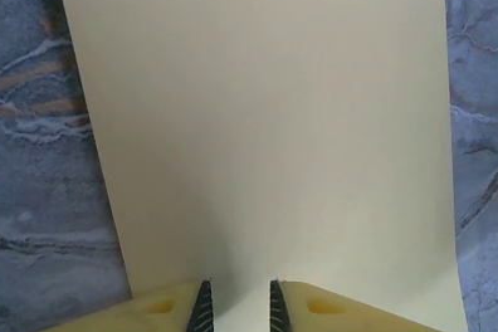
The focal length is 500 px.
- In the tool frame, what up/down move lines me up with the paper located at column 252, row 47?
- Shift 4.5 centimetres up.
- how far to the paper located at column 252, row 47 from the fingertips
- The gap is 4.9 centimetres.
